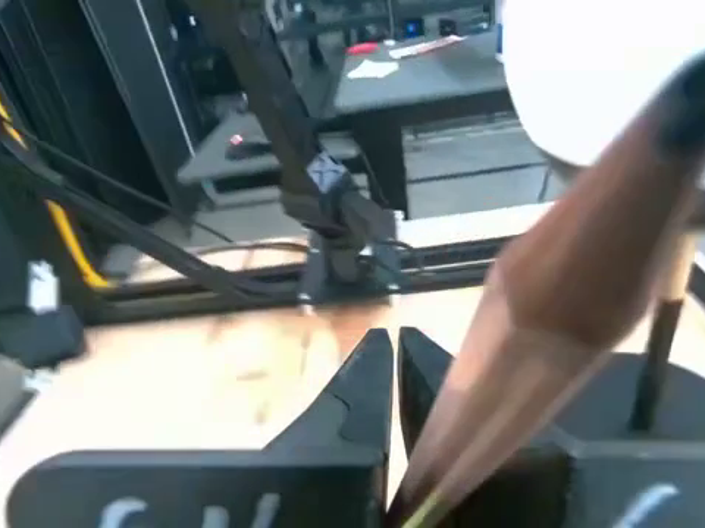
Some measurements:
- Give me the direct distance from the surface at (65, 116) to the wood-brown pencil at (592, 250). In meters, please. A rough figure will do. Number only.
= 2.6
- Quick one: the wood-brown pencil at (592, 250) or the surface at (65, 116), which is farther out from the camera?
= surface at (65, 116)
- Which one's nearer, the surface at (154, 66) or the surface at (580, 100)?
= surface at (580, 100)
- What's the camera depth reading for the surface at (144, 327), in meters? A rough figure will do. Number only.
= 0.6
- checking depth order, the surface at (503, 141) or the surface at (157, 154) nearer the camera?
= surface at (157, 154)
